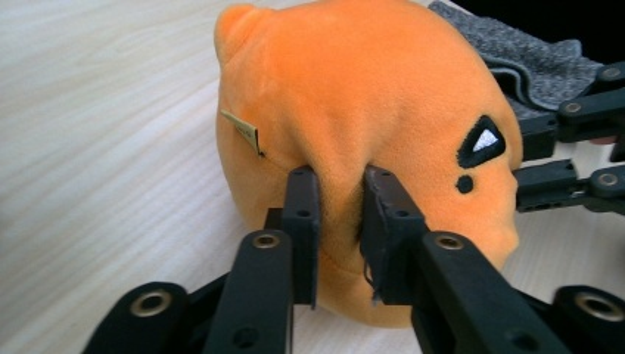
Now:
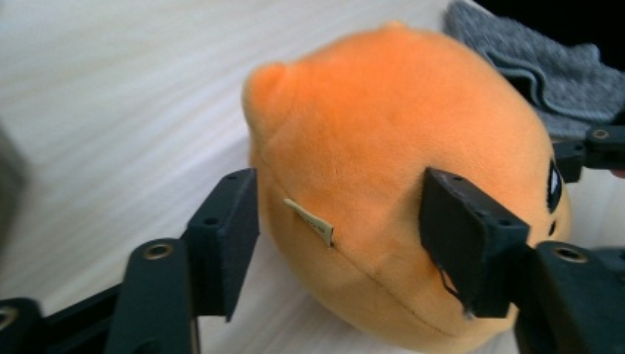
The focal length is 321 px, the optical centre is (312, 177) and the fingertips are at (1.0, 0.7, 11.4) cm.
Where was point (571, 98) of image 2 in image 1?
[557, 94]
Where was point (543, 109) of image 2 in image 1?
[530, 107]
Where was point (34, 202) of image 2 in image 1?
out of view
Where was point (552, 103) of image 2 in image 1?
[538, 101]
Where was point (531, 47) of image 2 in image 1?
[513, 46]
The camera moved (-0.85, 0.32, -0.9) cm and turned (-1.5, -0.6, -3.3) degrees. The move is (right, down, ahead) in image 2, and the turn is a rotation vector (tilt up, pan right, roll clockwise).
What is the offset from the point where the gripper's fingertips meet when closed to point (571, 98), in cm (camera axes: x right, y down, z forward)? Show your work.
Same point in image 1: (557, 94)
Lens distortion: small
With the camera's turn undone = (557, 94) rotated by (1.5, 0.6, 3.3) degrees = (569, 99)
Parallax in x = 569 − 571 = -2 px, too small to triangulate
Estimated depth ≈ 26.5 cm
Right of the camera ≈ 21.6 cm
Down from the camera ≈ -6.6 cm
Offset = (right, down, depth) − fingertips = (21.6, -6.6, 26.5) − (1.0, 0.7, 11.4) = (20.6, -7.3, 15.1) cm
Between the fingers? no
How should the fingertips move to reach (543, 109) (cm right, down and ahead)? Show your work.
Same point in image 1: (530, 107)
Lens distortion: small
With the camera's turn undone = (530, 107) rotated by (1.5, 0.6, 3.3) degrees = (540, 111)
Parallax in x = 540 − 543 = -3 px, too small to triangulate
Estimated depth ≈ 26.9 cm
Right of the camera = (x − centre x) × depth ÷ focal length = (543 − 312) × 26.9 ÷ 321 = 19.4 cm
Down from the camera = (y − centre y) × depth ÷ focal length = (109 − 177) × 26.9 ÷ 321 = -5.7 cm
Offset = (right, down, depth) − fingertips = (19.4, -5.7, 26.9) − (1.0, 0.7, 11.4) = (18.4, -6.4, 15.5) cm
Between the fingers? no
